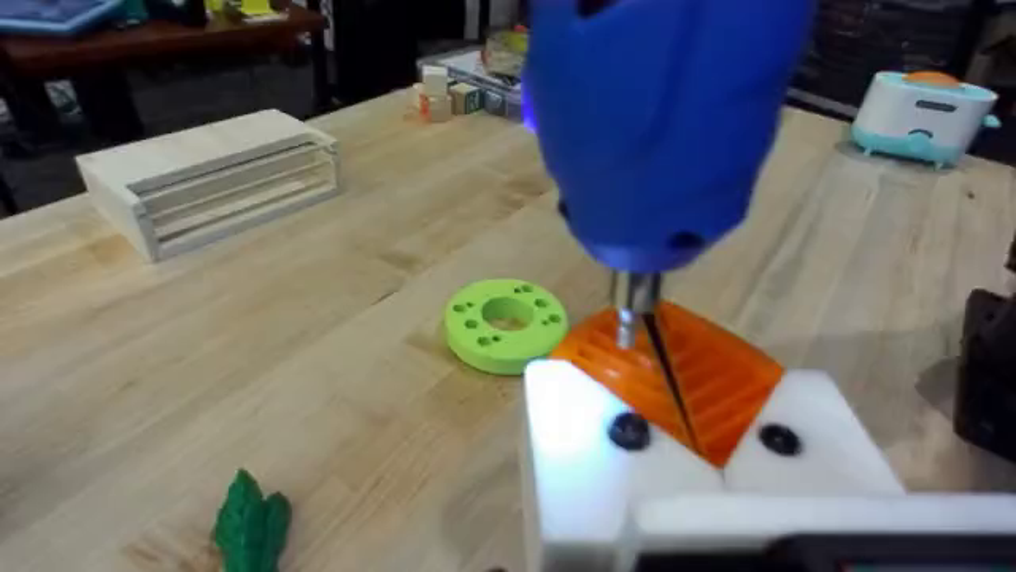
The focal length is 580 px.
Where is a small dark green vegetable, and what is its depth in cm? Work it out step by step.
Location: (251, 521)
Edge pixels: (216, 517), (287, 531)
Span in the image = √((287 − 216)² + (531 − 517)²) = 72 px
True span ≈ 3.4 cm
Depth = focal length × true span ÷ span in the image = 580 × 3.4 ÷ 72 = 27.4 cm
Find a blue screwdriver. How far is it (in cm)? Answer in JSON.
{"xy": [659, 129], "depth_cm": 8.4}
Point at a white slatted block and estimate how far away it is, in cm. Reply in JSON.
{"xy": [215, 172], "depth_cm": 49.6}
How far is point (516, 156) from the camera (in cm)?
66.4
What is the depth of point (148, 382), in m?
0.363
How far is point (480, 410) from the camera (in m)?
0.364
